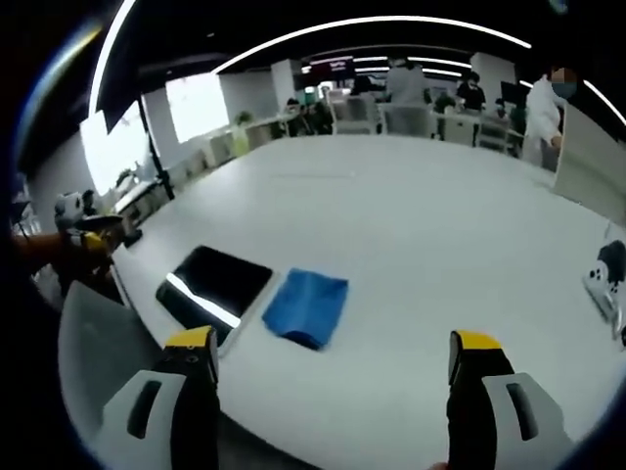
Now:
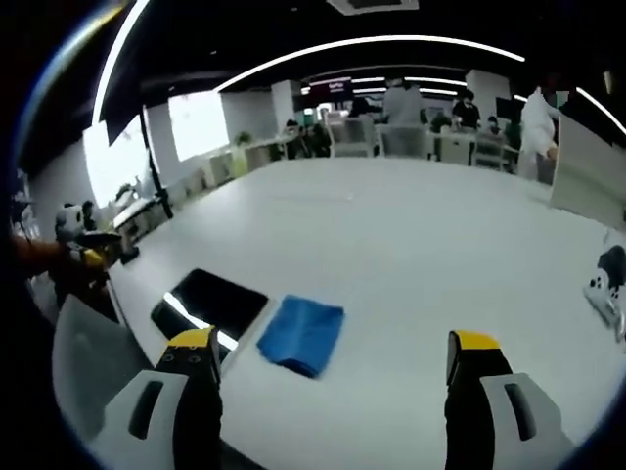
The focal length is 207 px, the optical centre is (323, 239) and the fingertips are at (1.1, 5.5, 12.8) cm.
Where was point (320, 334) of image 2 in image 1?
[325, 306]
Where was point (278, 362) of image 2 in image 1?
[283, 335]
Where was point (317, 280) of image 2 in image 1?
[321, 254]
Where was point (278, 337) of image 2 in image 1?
[283, 310]
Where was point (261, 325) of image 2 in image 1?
[266, 299]
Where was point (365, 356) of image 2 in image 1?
[369, 329]
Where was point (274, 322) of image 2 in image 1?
[279, 295]
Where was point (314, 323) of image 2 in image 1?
[320, 295]
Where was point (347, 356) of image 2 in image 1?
[352, 330]
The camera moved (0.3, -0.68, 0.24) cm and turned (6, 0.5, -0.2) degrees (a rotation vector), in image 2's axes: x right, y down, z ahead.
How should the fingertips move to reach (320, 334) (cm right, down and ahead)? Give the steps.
Match in image 1: (325, 306)
Lens distortion: small
With the camera's turn undone = (325, 306) rotated by (-6, -0.5, 0.2) degrees = (323, 331)
Parallax in x = 323 − 320 = 3 px, too small to triangulate
Depth by eye ≈ 22.6 cm
Right of the camera ≈ -0.3 cm
Down from the camera ≈ 11.2 cm
From the fingertips = (right, down, depth) − fingertips = (-0.3, 11.2, 22.6) − (1.1, 5.5, 12.8) = (-1.4, 5.7, 9.8) cm
Between the fingers? no
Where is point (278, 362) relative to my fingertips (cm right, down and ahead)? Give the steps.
Match in image 1: (283, 335)
Lens distortion: too large to triangulate
Depth by eye ≈ 20.3 cm
Right of the camera ≈ -5.1 cm
Down from the camera ≈ 14.2 cm
From the fingertips = (right, down, depth) − fingertips = (-5.1, 14.2, 20.3) − (1.1, 5.5, 12.8) = (-6.2, 8.7, 7.5) cm
Between the fingers? no
